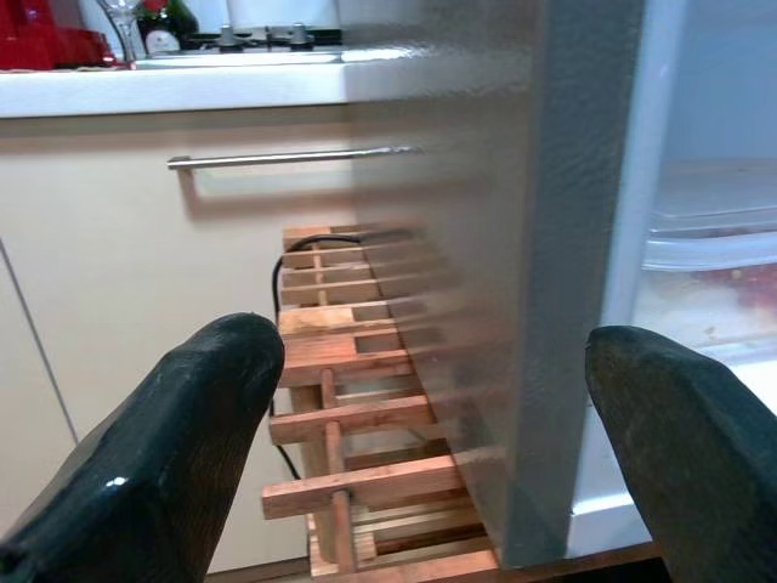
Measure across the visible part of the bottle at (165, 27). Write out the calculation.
Physical size ≈ 10.0 cm
Endpoints: (139, 27), (198, 27)
Size in the image = 198 - 139 = 59 px
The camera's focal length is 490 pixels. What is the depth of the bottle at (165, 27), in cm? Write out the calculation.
Depth = focal length · physical size / size in the image = 490 · 10.0 / 59 = 83.1 cm
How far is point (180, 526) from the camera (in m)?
0.062
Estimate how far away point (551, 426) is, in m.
0.147
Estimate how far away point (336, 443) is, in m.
0.239
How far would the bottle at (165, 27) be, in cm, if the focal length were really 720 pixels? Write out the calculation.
Depth = focal length · physical size / size in the image = 720 · 10.0 / 59 = 122.0 cm
